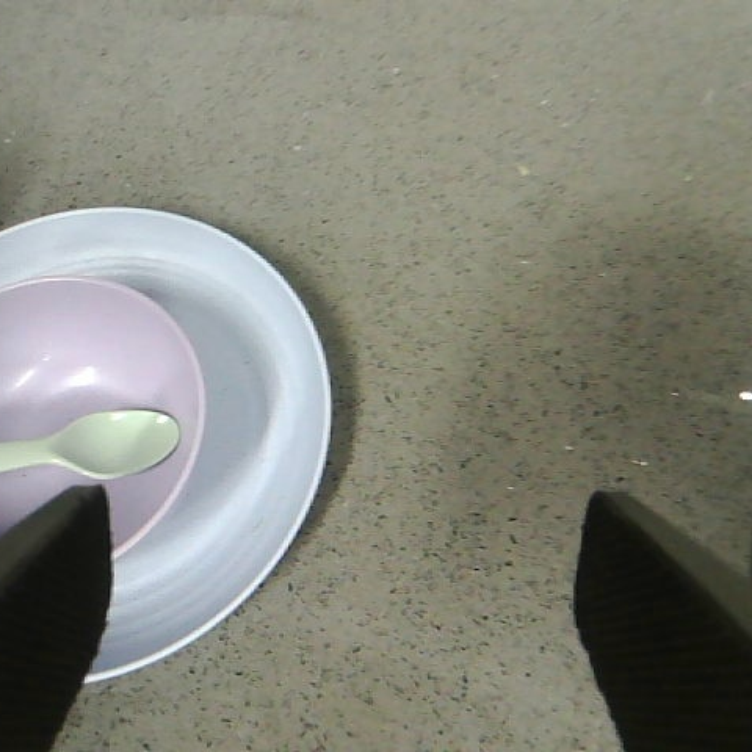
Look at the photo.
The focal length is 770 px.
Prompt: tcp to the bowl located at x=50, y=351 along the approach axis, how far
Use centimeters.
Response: 24.6 cm

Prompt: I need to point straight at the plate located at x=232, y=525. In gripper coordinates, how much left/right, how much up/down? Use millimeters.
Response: 50 mm to the left and 123 mm down

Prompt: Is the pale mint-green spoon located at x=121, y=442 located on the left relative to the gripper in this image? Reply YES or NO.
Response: YES

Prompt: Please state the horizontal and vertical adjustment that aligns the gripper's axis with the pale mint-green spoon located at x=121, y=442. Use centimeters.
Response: 10.3 cm to the left and 9.4 cm down

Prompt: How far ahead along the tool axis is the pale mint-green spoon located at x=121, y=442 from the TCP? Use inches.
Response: 8.4 in

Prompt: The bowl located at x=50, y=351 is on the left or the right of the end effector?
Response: left

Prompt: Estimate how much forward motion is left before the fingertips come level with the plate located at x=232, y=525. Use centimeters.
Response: 19.0 cm

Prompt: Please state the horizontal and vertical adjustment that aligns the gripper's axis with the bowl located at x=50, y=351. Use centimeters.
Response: 14.1 cm to the left and 6.2 cm down

